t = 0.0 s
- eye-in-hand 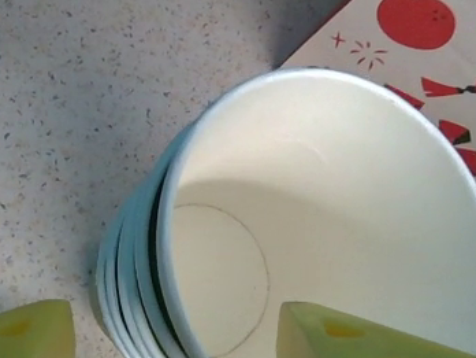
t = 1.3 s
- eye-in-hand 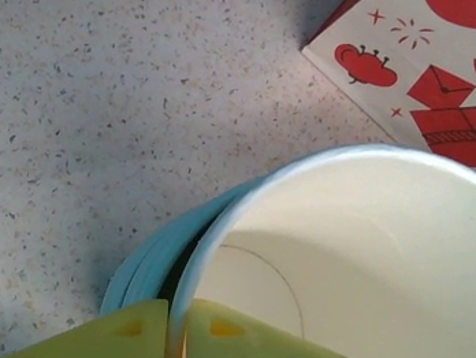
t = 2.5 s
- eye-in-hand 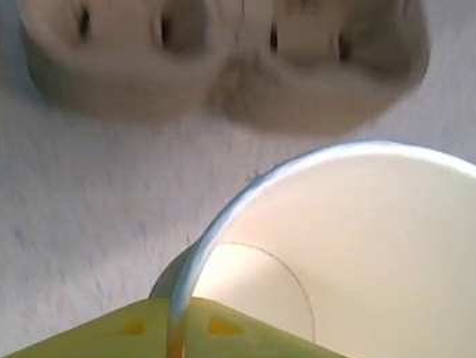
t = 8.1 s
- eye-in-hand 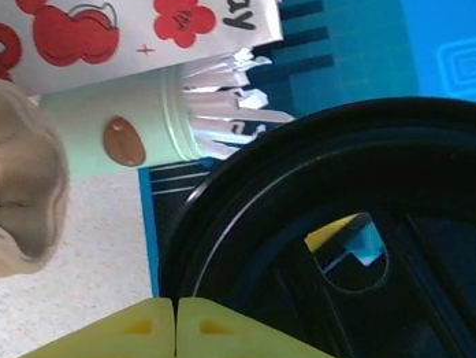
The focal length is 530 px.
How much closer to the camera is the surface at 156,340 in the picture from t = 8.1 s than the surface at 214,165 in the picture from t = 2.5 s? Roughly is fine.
274 mm

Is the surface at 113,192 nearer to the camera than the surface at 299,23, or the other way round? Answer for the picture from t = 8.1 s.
the surface at 113,192

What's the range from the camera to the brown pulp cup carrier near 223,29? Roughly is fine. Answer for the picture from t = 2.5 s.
roughly 264 mm

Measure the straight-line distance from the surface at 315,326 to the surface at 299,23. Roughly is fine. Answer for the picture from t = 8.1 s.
roughly 753 mm

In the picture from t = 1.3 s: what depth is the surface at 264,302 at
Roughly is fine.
roughly 173 mm

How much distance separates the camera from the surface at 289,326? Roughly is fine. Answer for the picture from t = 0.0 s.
roughly 89 mm

